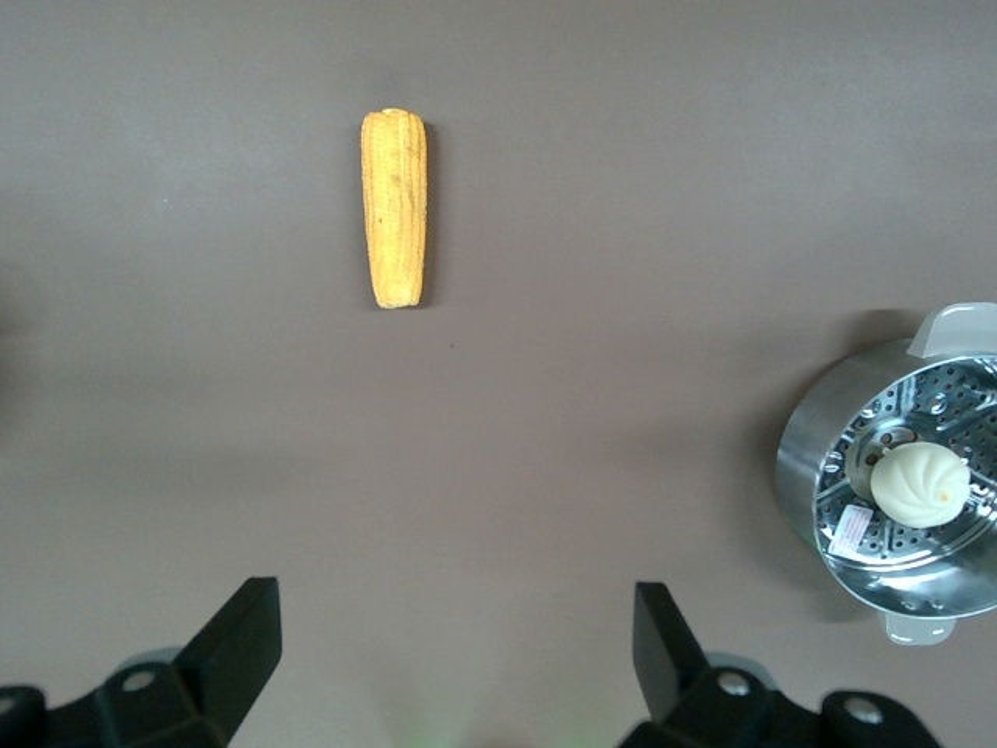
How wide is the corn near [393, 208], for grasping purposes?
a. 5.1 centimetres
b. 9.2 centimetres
a. 5.1 centimetres
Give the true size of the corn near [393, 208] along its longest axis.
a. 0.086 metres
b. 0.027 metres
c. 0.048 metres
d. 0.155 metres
d. 0.155 metres
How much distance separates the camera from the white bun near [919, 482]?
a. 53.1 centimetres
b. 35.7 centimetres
a. 53.1 centimetres
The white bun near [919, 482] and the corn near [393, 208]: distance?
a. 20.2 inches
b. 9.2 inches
a. 20.2 inches
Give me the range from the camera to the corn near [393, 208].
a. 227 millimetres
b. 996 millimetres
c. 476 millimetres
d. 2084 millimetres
c. 476 millimetres
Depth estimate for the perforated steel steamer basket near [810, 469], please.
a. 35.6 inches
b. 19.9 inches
b. 19.9 inches
